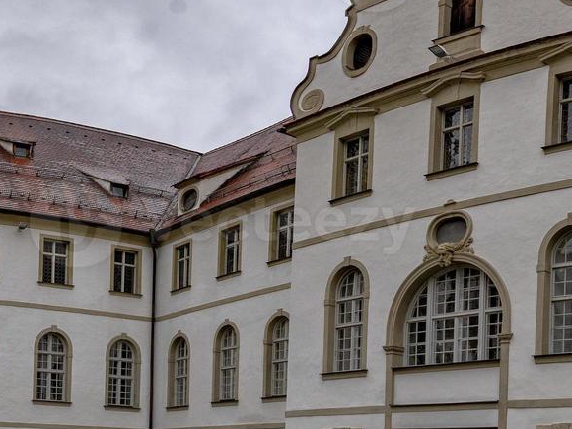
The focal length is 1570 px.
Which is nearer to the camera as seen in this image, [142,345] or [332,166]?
[332,166]

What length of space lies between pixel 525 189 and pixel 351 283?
16.3 ft

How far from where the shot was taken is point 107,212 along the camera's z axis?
149 feet

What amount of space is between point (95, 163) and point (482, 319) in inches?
849

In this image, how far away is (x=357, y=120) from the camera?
32021mm

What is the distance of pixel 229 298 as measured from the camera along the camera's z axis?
41326 millimetres

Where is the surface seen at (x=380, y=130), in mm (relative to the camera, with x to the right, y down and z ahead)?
(1823, -1658, 31434)

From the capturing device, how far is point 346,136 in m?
32.3

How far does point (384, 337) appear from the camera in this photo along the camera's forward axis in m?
30.2

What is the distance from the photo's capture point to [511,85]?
28843mm

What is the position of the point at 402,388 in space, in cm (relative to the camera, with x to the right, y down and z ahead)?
(215, 325, 2999)

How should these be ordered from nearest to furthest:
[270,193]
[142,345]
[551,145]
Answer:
[551,145], [270,193], [142,345]

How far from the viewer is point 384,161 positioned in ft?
102

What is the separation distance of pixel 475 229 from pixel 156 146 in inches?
914

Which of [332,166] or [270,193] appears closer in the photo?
[332,166]

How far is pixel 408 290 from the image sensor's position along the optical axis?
29977 millimetres

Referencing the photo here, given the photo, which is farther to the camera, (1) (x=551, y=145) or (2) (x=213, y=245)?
(2) (x=213, y=245)

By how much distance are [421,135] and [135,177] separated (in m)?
19.1

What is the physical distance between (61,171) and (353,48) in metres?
16.0

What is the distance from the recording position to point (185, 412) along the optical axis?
143ft

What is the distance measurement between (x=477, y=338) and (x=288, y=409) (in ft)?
17.7

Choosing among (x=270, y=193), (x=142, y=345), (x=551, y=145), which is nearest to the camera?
(x=551, y=145)

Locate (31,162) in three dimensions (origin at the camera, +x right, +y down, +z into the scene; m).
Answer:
(-7.55, -1.55, 46.01)
